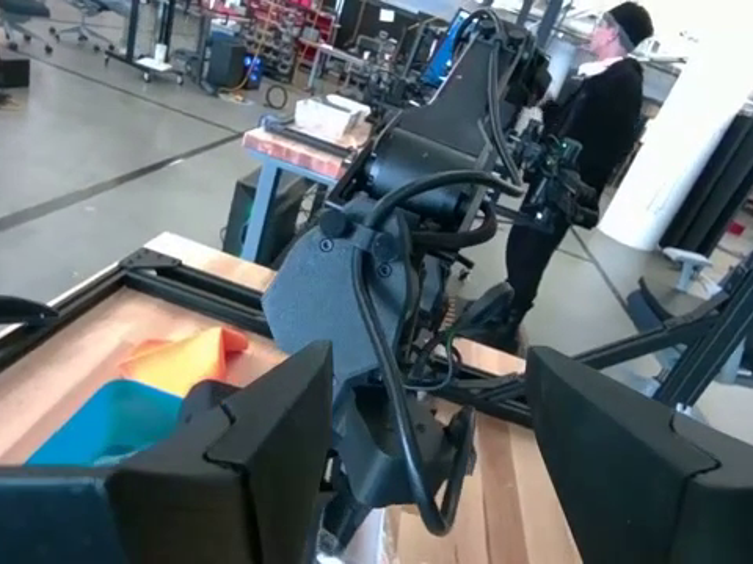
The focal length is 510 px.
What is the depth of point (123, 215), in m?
2.673
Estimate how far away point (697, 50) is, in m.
4.220
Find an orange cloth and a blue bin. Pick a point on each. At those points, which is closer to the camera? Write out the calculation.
Orange cloth: at (168, 365), depth: about 49.0 cm
Blue bin: at (123, 422), depth: about 44.1 cm
Comparison: 44.1 < 49.0
Closer to the camera: blue bin
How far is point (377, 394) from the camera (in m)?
0.248
